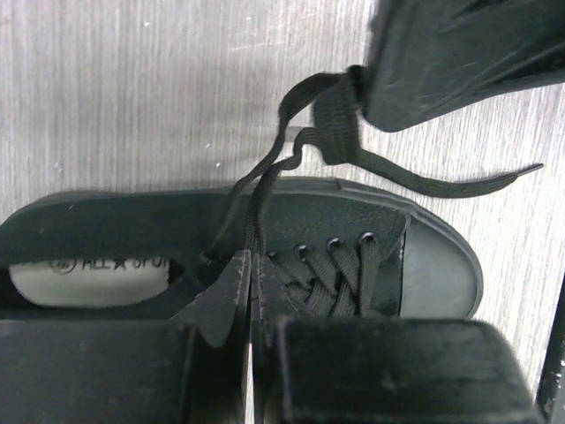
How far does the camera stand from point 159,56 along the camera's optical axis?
197 mm

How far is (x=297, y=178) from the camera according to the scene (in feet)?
0.716

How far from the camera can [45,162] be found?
19.6cm

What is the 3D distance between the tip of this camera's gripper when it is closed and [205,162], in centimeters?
8.2

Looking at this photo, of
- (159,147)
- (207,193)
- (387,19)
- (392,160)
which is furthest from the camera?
(392,160)

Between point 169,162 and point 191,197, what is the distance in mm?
38

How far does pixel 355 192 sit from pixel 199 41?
114 millimetres

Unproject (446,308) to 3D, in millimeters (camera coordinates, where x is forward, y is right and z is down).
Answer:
(200, 83, 49)

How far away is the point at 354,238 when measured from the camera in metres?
0.190

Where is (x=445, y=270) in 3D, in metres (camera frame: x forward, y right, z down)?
(0.199, 0.082, 0.030)

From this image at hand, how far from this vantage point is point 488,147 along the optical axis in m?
0.235

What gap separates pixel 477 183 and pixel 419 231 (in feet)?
0.223

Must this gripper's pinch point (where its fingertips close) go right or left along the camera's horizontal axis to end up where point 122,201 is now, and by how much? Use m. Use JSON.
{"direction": "left", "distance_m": 0.061}

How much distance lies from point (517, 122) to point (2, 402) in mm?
272

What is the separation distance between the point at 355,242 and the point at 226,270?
0.289 ft

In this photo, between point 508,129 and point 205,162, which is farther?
point 508,129

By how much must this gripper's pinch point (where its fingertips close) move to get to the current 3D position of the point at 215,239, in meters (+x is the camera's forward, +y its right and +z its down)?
(0.008, -0.014, -0.007)

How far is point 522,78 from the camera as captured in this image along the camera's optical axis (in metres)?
0.079

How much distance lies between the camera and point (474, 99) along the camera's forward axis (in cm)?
8.6

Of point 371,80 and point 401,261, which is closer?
point 371,80

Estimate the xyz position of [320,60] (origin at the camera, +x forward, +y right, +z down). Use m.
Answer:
(0.211, 0.020, -0.083)

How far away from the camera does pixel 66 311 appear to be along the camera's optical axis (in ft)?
0.511

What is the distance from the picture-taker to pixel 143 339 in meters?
0.033

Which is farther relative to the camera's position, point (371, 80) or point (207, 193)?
point (207, 193)

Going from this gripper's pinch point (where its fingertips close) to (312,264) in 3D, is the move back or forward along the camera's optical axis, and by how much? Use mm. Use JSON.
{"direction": "forward", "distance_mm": 30}

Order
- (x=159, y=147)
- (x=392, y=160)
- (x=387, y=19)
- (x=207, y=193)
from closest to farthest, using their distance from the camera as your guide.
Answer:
(x=387, y=19) < (x=207, y=193) < (x=159, y=147) < (x=392, y=160)
